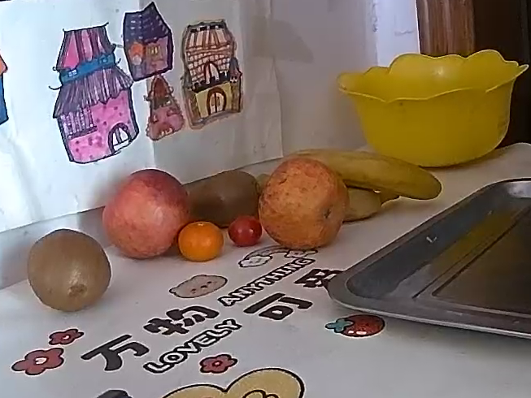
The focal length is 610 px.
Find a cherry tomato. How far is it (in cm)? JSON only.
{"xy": [245, 229], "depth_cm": 46.8}
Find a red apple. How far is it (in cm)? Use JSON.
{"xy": [147, 213], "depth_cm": 43.4}
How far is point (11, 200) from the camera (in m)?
0.40
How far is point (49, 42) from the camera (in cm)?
42.1
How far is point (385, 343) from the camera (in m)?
0.31
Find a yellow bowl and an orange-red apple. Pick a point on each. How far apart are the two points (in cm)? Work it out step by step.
Yellow bowl: at (434, 109), depth ≈ 60.0 cm
Orange-red apple: at (302, 202), depth ≈ 42.9 cm
Difference in the image plane ≈ 16.5 cm
Depth difference = 60.0 - 42.9 = 17.1 cm
Total distance = √(difference in the image plane² + depth difference²) = √(16.5² + 17.1²) = 23.8 cm
